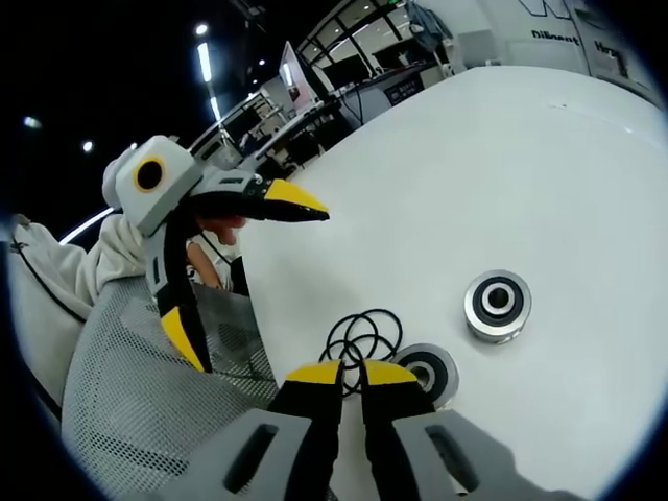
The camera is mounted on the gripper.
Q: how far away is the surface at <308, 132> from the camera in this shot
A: About 272.4 centimetres.
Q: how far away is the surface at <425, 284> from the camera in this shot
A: About 15.5 centimetres.
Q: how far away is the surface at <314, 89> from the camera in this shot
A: About 56.0 centimetres.
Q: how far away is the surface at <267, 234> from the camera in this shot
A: About 37.8 centimetres.
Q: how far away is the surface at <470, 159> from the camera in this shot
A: About 21.6 centimetres.
